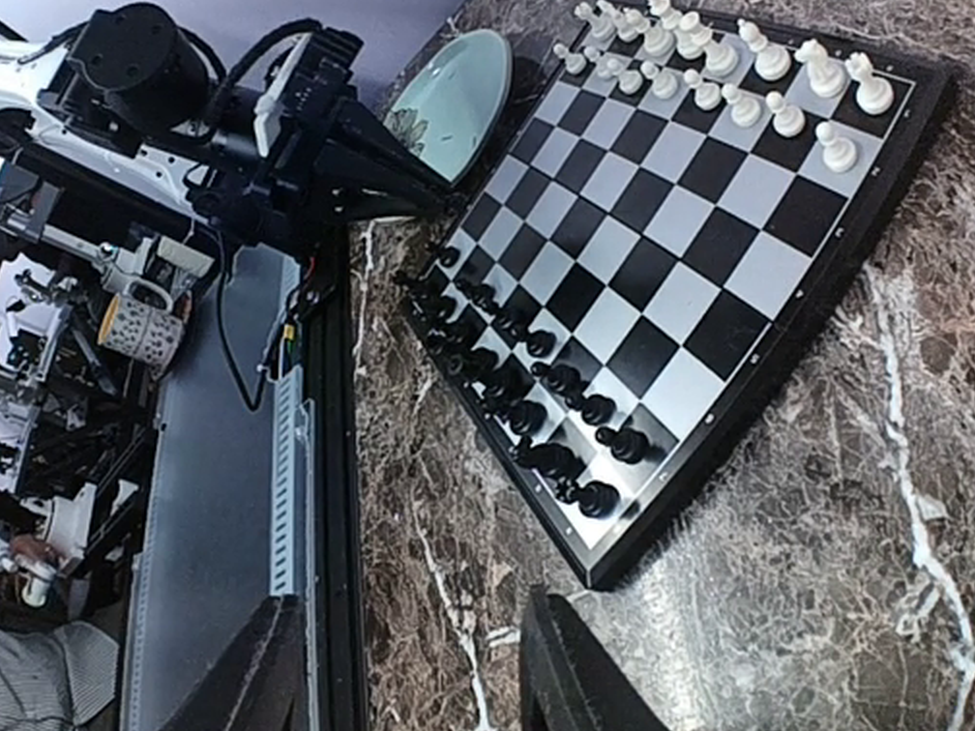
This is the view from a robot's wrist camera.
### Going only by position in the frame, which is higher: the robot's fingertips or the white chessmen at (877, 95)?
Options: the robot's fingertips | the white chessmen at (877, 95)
the white chessmen at (877, 95)

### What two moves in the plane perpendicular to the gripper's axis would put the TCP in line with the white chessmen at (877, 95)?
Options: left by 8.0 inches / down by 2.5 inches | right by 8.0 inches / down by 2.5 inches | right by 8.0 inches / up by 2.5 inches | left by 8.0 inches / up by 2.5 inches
right by 8.0 inches / up by 2.5 inches

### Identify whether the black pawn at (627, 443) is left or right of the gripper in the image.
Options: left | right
right

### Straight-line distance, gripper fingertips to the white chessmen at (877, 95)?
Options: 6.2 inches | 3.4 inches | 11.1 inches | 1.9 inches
11.1 inches

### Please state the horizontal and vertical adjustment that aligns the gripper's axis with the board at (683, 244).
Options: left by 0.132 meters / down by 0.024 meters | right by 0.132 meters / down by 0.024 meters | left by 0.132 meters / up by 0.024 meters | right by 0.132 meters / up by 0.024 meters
right by 0.132 meters / down by 0.024 meters

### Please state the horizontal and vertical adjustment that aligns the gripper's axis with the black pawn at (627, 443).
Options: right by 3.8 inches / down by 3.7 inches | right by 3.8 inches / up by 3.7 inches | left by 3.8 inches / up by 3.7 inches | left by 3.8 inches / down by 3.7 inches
right by 3.8 inches / down by 3.7 inches

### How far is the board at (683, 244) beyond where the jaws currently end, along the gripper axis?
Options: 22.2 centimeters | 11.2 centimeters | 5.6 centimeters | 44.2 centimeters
22.2 centimeters

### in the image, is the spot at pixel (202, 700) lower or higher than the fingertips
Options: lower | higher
lower

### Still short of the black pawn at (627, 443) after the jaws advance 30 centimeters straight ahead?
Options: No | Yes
No

